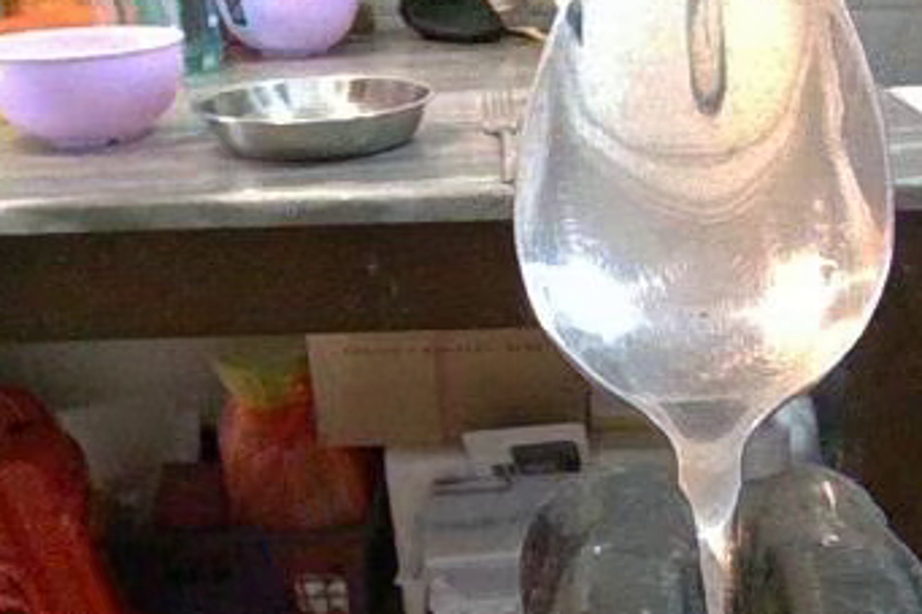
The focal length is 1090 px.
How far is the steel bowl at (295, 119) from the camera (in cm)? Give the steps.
True size: about 13.3 cm
Opposite edges: (206, 119), (420, 119)
Size in the image = 420 - 206 = 214 px
Depth = focal length * true size / size in the image = 1090 * 13.3 / 214 = 67.7 cm
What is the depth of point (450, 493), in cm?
120.4
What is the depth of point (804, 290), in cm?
11.1
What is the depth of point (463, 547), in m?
1.108
